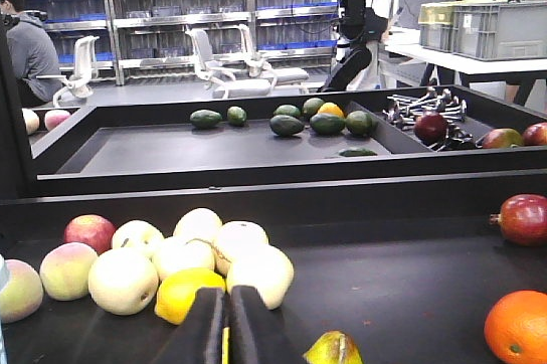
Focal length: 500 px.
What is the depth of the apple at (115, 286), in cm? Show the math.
True span ≈ 8.1 cm
Opposite edges: (98, 304), (146, 257)
Span in the image = √((146 − 98)² + (304 − 257)²) = 67 px
Distance = focal length × true span / span in the image = 500 × 8.1 / 67 = 60.4 cm
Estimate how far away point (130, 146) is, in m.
1.381
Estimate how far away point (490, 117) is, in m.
1.348
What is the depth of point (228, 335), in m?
0.114
